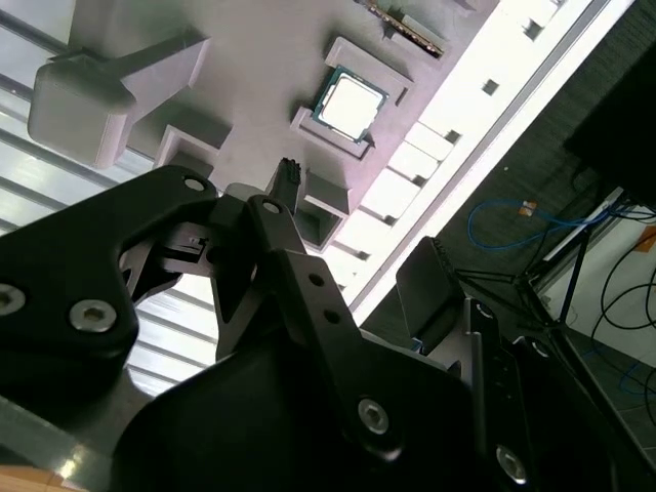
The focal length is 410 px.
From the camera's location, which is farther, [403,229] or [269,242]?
[403,229]

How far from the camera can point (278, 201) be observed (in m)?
0.12

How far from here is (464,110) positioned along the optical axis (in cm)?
28.1

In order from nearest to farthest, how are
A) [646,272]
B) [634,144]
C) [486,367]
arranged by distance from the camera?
[486,367] → [634,144] → [646,272]

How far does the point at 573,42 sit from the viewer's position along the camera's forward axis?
257mm

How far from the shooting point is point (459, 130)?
0.29 metres

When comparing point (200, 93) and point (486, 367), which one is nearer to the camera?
point (486, 367)

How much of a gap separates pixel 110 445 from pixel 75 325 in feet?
0.06

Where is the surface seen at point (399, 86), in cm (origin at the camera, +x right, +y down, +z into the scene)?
(4.6, -10.0, 25.6)

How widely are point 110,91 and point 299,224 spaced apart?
0.577ft

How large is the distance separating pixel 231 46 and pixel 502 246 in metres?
1.31

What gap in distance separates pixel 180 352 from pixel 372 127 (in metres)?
0.29

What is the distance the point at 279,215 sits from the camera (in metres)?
0.11

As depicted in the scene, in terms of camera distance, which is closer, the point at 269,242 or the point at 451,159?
the point at 269,242

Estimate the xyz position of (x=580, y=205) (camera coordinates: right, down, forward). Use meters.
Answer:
(0.812, -0.123, 1.287)

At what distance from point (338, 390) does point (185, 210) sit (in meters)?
0.06

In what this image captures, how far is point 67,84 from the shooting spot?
0.431ft

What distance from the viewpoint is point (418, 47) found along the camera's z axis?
23.1 centimetres

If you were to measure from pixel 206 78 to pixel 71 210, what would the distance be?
21.1 cm

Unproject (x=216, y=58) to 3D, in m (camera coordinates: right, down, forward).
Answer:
(-0.070, -0.118, 0.256)

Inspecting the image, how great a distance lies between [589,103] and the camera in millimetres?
1111

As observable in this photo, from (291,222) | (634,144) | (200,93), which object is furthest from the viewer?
(634,144)

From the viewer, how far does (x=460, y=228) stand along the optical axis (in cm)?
134.1
